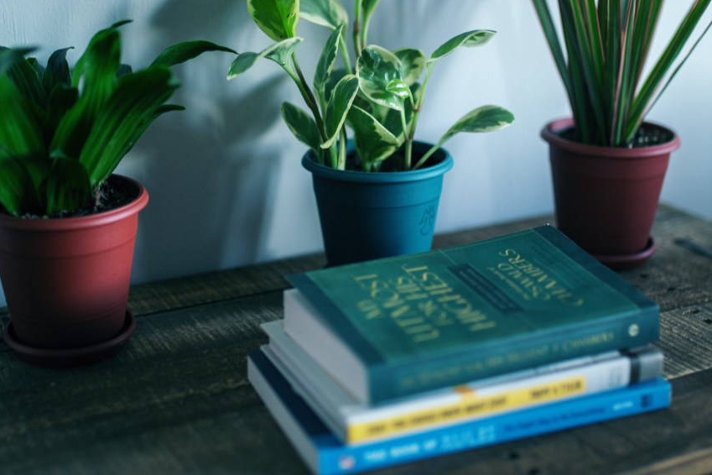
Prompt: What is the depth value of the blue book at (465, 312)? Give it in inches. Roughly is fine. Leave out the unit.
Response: 23

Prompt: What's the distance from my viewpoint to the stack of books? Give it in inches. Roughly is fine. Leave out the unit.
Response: 21

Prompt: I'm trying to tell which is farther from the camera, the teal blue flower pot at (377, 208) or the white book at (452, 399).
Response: teal blue flower pot

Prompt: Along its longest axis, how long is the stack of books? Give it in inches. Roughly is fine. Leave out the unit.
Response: 10

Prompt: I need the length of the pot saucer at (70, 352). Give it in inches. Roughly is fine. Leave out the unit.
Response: 3

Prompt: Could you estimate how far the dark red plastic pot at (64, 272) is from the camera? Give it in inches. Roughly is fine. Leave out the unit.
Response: 24

